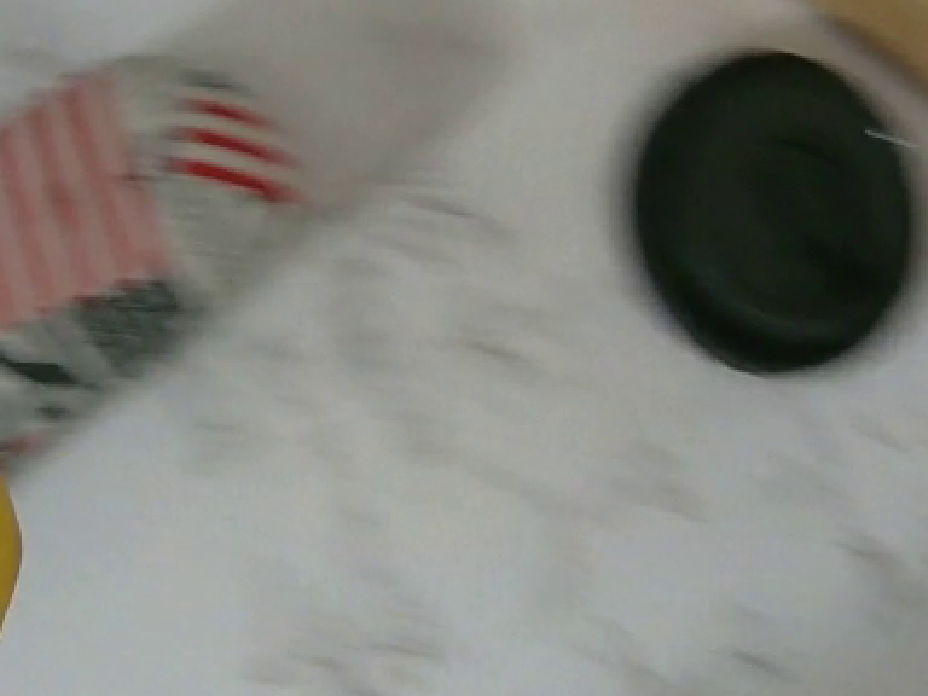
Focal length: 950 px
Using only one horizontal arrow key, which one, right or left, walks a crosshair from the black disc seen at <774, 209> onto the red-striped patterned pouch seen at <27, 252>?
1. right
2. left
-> 2
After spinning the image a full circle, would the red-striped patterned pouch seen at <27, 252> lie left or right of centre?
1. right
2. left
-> 2
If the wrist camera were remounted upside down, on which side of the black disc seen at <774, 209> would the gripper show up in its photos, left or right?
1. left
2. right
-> 2
